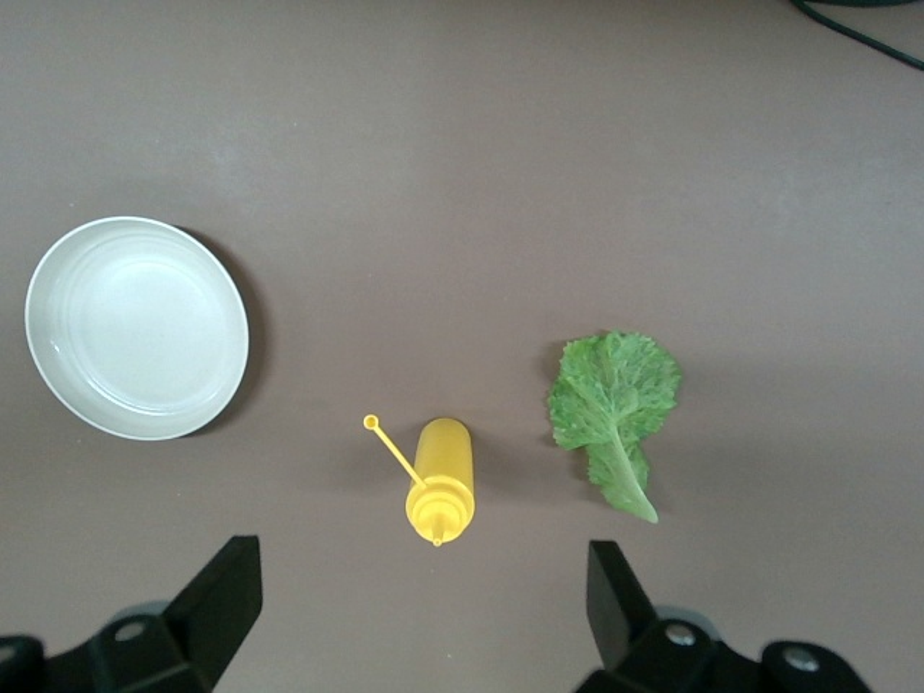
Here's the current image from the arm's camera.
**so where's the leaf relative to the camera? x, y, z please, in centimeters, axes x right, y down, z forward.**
[13.1, 3.5, 49.1]

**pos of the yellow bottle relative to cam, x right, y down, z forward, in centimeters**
[-1.7, 10.0, 37.8]

